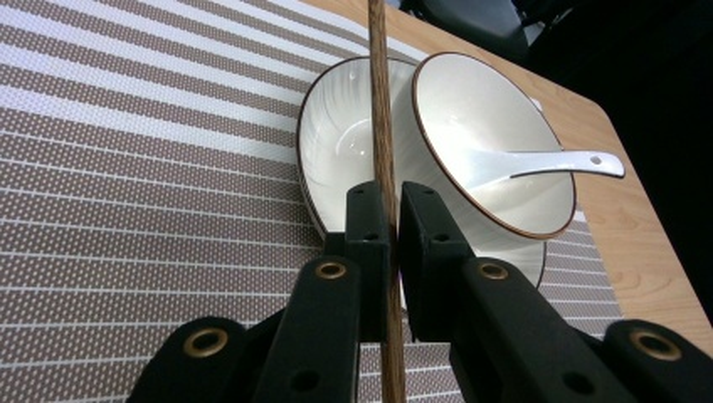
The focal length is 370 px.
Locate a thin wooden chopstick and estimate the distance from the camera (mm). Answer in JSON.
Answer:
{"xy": [380, 108], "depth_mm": 117}

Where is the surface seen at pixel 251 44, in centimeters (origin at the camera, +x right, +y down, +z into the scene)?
(-6.8, -10.2, 23.5)

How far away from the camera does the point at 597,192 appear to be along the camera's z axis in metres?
0.39

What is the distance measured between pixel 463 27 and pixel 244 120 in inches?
30.86

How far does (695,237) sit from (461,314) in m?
1.33

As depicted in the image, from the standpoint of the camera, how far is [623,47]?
1.22 meters

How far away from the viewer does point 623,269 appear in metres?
0.34

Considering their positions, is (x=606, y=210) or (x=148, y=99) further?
(x=606, y=210)

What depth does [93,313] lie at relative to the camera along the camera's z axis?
0.14m

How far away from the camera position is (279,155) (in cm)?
21.0

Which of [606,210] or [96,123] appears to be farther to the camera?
[606,210]

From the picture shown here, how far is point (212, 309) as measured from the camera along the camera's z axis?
158 mm

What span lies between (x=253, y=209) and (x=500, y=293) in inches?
5.74

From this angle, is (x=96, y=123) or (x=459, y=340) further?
(x=96, y=123)

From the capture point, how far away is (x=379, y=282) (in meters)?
0.08

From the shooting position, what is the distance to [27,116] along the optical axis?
0.510 ft

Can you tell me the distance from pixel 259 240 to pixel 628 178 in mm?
462

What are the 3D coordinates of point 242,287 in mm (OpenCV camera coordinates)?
(-52, 40, 168)
